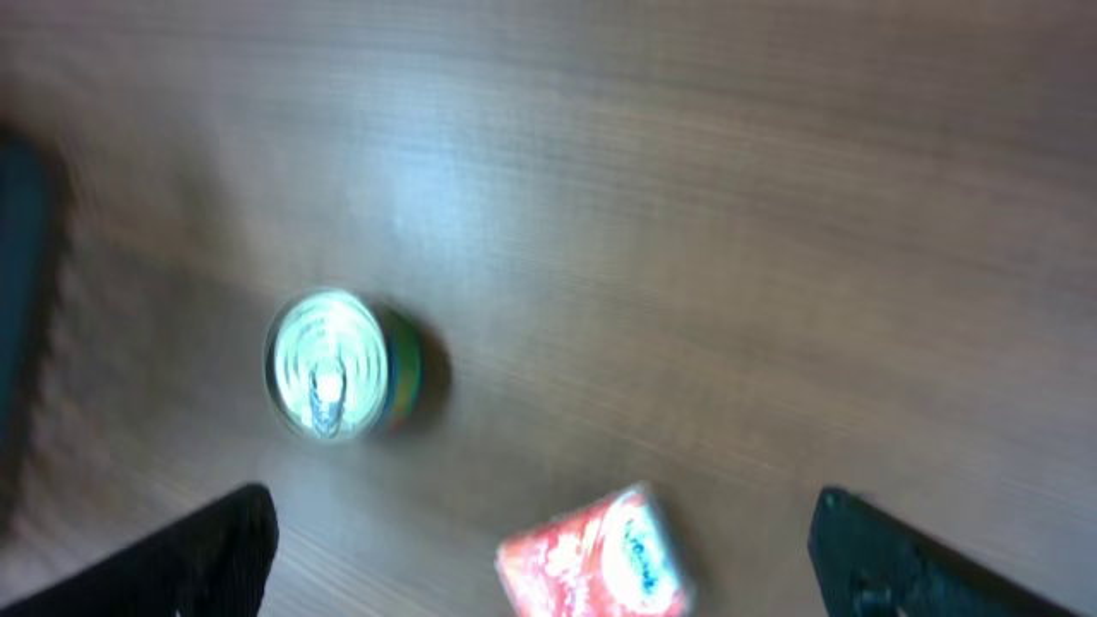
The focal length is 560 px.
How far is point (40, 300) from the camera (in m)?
0.39
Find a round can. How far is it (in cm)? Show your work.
Position in the image: (340, 350)
Endpoints: (264, 365), (420, 365)
Apparent span = 420 - 264 = 156 px
Real span ≈ 8.1 cm
Depth = focal length · real span / apparent span = 560 · 8.1 / 156 = 29.1 cm
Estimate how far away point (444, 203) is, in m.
0.29
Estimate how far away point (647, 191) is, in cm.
25.9
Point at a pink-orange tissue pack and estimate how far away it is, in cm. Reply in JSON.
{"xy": [588, 566], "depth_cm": 23.2}
